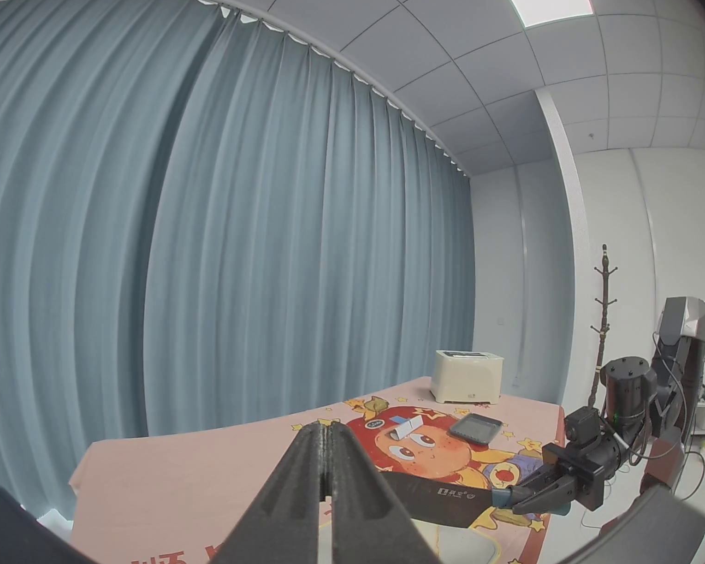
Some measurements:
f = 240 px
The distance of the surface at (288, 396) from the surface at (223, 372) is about 36 centimetres.
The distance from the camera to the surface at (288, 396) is 109 centimetres.
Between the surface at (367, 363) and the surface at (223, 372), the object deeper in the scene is the surface at (367, 363).
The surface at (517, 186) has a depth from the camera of 264 centimetres.
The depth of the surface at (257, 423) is 48 centimetres.
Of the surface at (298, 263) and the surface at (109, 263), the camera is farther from the surface at (298, 263).
